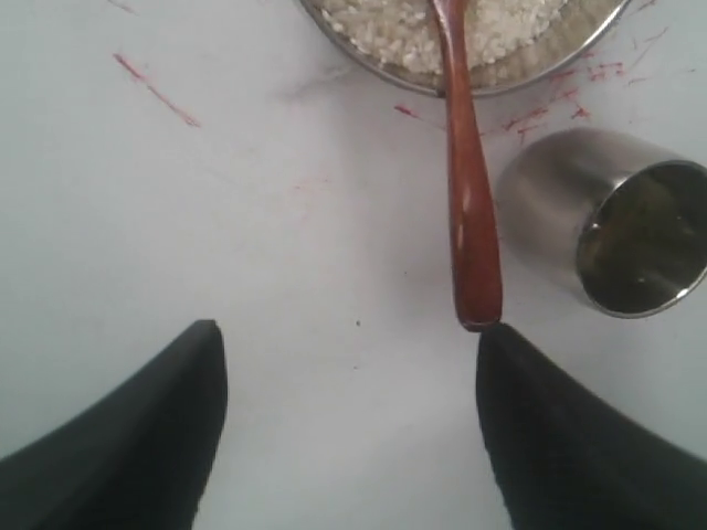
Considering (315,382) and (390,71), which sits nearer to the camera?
(390,71)

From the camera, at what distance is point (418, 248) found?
28.3 cm

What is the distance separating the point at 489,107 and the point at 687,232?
103 millimetres

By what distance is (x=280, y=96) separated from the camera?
24.1 centimetres

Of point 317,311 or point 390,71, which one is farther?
point 317,311

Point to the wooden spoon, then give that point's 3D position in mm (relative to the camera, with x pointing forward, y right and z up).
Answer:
(468, 198), at (170, 36, 13)

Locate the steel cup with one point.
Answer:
(541, 198)

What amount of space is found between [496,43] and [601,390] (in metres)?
0.243

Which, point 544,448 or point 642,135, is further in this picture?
point 642,135

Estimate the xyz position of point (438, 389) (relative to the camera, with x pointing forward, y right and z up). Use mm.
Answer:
(315, 49, -86)

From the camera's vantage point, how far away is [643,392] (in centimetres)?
35.7

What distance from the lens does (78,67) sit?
0.219 metres

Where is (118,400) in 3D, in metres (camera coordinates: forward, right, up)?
(0.087, -0.037, -0.025)

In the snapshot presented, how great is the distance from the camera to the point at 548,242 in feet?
0.749

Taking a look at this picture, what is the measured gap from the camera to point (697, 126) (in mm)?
302

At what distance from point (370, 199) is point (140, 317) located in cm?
12.2

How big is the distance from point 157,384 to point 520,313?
25.7 centimetres

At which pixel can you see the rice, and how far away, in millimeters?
[381, 29], 194 millimeters

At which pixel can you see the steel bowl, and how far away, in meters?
(371, 65), 0.174 meters

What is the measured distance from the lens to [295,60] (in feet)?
0.783

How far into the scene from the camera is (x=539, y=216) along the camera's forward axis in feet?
0.781
